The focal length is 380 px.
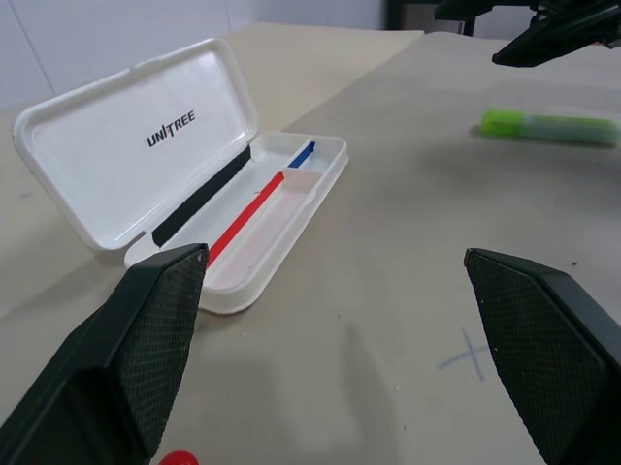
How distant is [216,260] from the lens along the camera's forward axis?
0.241 metres

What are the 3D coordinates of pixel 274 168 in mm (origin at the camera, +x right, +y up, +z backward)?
(-30, 55, -320)

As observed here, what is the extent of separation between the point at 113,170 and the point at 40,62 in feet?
1.687

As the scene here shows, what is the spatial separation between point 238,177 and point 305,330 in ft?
0.536

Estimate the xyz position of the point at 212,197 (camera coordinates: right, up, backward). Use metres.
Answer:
(-0.074, 0.028, -0.289)

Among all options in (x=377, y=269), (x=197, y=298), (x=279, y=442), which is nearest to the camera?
(x=197, y=298)

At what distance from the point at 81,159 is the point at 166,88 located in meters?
0.080

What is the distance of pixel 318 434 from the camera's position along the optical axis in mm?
152

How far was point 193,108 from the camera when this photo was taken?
0.277m

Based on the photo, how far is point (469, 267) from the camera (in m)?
0.104

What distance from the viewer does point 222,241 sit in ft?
0.791

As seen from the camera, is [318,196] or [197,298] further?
[318,196]

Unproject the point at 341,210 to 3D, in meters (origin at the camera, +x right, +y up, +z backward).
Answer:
(0.021, 0.016, -0.266)

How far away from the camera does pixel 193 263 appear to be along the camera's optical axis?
0.094 metres

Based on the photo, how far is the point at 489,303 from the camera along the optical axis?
0.298 feet

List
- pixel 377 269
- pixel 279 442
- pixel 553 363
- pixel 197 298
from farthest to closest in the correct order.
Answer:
1. pixel 377 269
2. pixel 279 442
3. pixel 197 298
4. pixel 553 363

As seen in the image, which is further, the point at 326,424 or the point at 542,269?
the point at 326,424

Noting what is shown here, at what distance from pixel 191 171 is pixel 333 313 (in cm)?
15.6

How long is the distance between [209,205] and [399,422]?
195 mm

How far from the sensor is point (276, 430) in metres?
0.154

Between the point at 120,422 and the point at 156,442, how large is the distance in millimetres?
11

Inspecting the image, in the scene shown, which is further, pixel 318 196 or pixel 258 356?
pixel 318 196

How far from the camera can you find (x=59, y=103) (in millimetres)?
186
